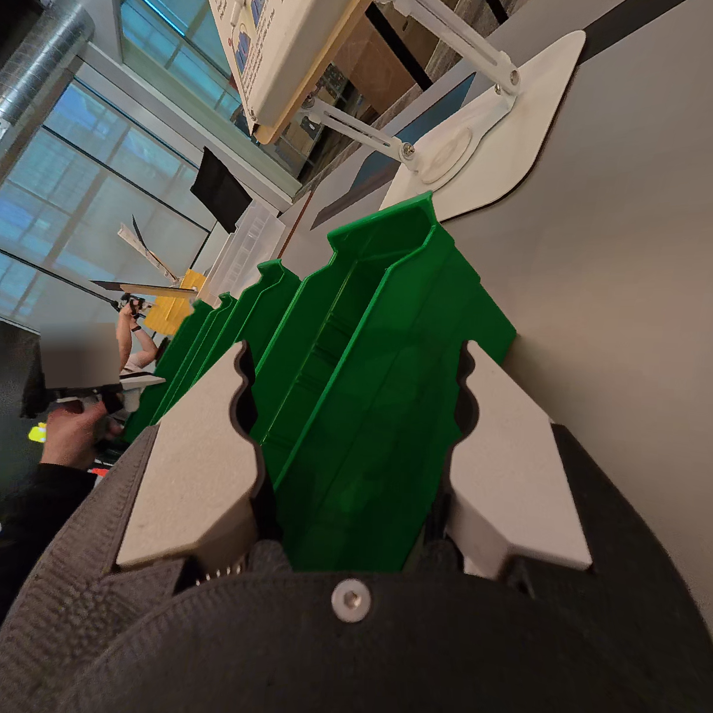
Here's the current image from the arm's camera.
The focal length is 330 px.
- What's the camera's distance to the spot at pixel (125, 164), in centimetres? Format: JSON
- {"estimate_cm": 449.3}
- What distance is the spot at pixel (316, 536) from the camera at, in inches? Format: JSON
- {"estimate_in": 5.3}
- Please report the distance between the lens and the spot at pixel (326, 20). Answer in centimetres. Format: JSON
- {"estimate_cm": 23.5}
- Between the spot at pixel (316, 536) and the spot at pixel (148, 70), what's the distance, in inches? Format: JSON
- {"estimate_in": 236.5}
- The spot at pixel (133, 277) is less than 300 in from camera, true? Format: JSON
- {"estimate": true}
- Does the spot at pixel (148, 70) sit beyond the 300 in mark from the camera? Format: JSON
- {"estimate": false}
